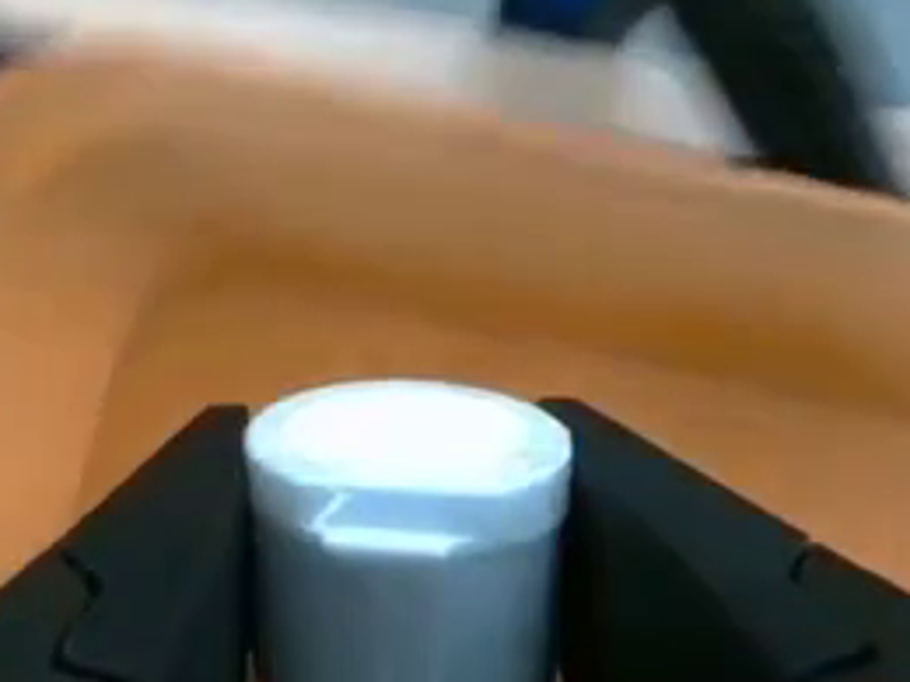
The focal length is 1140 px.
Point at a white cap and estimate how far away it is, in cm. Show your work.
Location: (404, 470)
Endpoints: (257, 568), (554, 568)
Span in the image = 554 − 257 = 297 px
True span ≈ 2.2 cm
Depth = focal length × true span ÷ span in the image = 1140 × 2.2 ÷ 297 = 8.4 cm
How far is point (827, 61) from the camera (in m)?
0.159
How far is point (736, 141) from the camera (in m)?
0.177
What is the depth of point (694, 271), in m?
0.160
